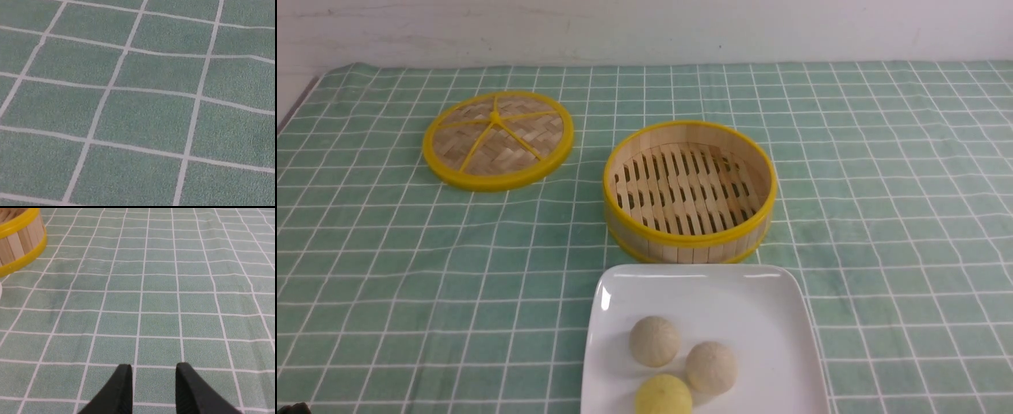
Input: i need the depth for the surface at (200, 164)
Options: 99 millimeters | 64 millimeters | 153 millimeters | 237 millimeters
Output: 237 millimeters
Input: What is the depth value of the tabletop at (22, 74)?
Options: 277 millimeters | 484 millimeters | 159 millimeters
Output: 277 millimeters
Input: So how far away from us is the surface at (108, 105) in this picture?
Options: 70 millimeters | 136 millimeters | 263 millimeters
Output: 263 millimeters
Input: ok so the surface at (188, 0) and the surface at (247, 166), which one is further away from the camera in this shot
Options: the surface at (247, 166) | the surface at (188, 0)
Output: the surface at (188, 0)
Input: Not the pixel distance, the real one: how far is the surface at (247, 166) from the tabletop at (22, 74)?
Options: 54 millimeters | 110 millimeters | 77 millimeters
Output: 110 millimeters
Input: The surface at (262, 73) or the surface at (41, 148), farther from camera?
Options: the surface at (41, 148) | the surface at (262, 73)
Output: the surface at (262, 73)
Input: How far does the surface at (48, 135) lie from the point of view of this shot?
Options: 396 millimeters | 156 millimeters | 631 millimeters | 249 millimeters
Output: 249 millimeters
